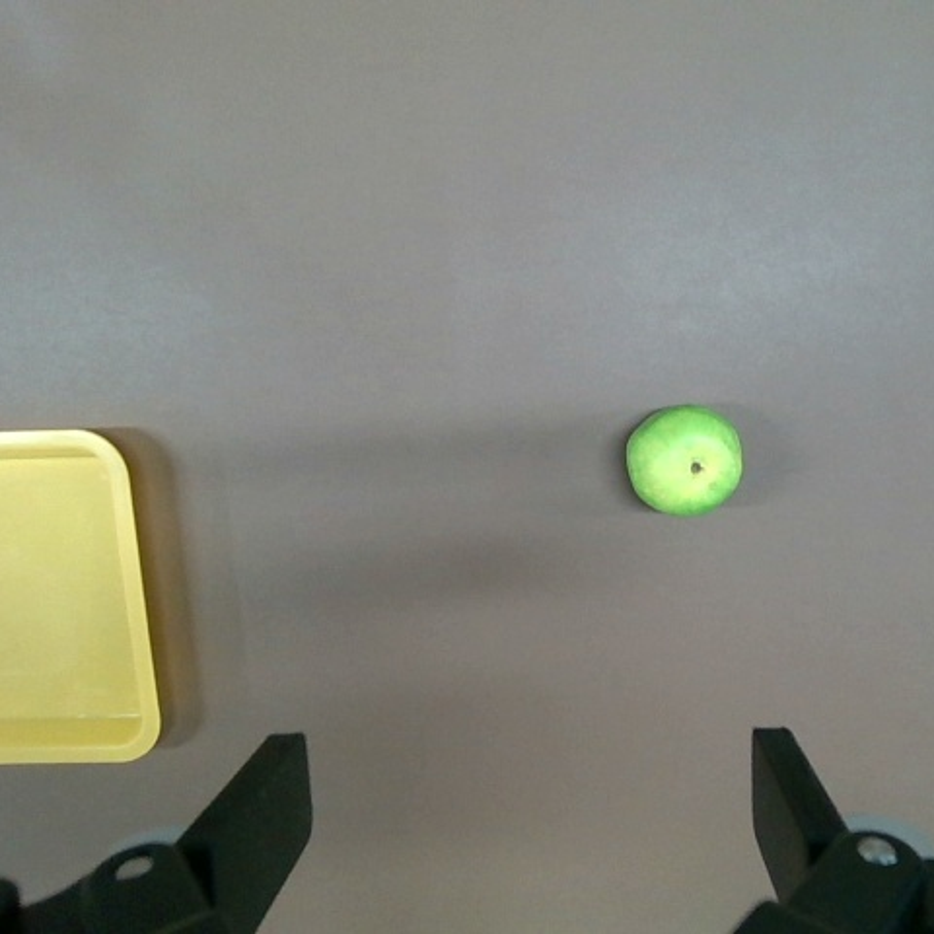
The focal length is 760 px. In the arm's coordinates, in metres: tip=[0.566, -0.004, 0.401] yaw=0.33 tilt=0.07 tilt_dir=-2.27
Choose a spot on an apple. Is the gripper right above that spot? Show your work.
Apple: at (685, 466)
Spot straight below the gripper: (594, 467)
Error right in the picture ≈ 0.062 m
Error up in the picture ≈ 0.011 m
Picture right, in the arm's axes = (cos(yaw), sin(yaw)) = (cos(0.33), sin(0.33)) = (0.946, 0.324)
Picture up, in the arm's axes = (-sin(yaw), cos(yaw)) = (-0.324, 0.946)
Move = error right × picture right + error up × picture up = 0.062 × (0.946, 0.324) + 0.011 × (-0.324, 0.946) = (0.055, 0.030) m
New position = tip + move = (0.566, -0.004) + (0.055, 0.030) = (0.621, 0.026) m
Length of the move = √(0.055² + 0.030²) = 0.063 m
Lined up (within 0.02 m)? 0.063 ≥ 0.02, so no
